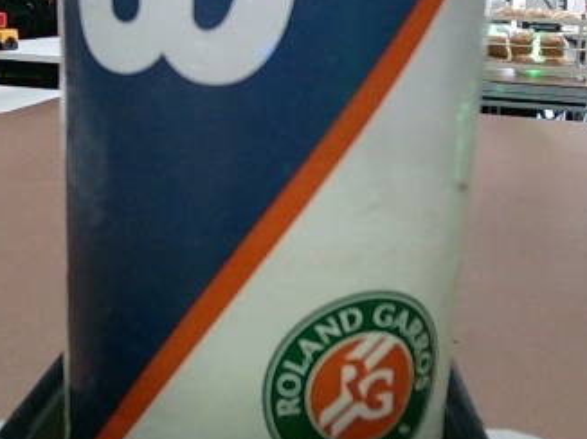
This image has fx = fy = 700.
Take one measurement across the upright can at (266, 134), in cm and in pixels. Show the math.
Real size ≈ 6.1 cm
Edges: (65, 134), (474, 134)
Size in the image = 474 − 65 = 409 px
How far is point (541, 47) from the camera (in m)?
1.941
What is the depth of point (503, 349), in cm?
36.5
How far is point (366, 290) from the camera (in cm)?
9.7
